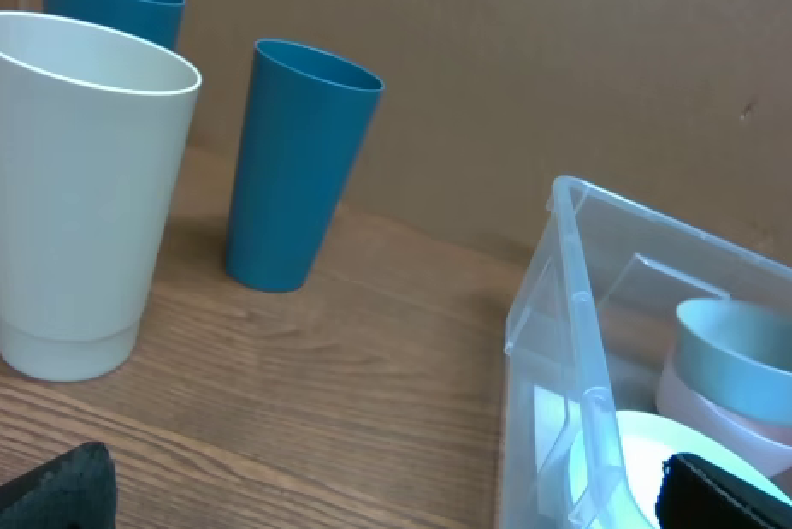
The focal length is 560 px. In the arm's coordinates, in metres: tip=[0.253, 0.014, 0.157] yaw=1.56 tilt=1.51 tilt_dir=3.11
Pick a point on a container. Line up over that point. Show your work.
Container: at (623, 262)
Spot straight below the gripper: below the image
Offset right in the image ≈ 0.241 m
Offset up in the image ≈ 0.362 m
Image right, in the arm's axes = (cos(yaw), sin(yaw)) = (cos(1.56), sin(1.56)) = (0.011, 1.000)
Image up, in the arm's axes = (-sin(yaw), cos(yaw)) = (-1.000, 0.011)
Move = offset right × image right + offset up × image up = 0.241 × (0.011, 1.000) + 0.362 × (-1.000, 0.011) = (-0.359, 0.245) m
Target = tip + move = (0.253, 0.014) + (-0.359, 0.245) = (-0.106, 0.259) m
Length of the move = √((-0.359)² + 0.245²) = 0.435 m
Lined up to begin with (within 0.02 m)? 0.435 ≥ 0.02, so no
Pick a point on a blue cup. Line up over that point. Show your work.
Blue cup: at (315, 93)
Spot straight below the gripper: below the image
Offset right in the image ≈ -0.046 m
Offset up in the image ≈ 0.282 m
Image right, in the arm's axes = (cos(yaw), sin(yaw)) = (cos(1.56), sin(1.56)) = (0.011, 1.000)
Image up, in the arm's axes = (-sin(yaw), cos(yaw)) = (-1.000, 0.011)
Move = offset right × image right + offset up × image up = -0.046 × (0.011, 1.000) + 0.282 × (-1.000, 0.011) = (-0.283, -0.043) m
Target = tip + move = (0.253, 0.014) + (-0.283, -0.043) = (-0.030, -0.029) m
Length of the move = √((-0.283)² + (-0.043)²) = 0.286 m
Lined up to begin with (within 0.02 m)? 0.286 ≥ 0.02, so no
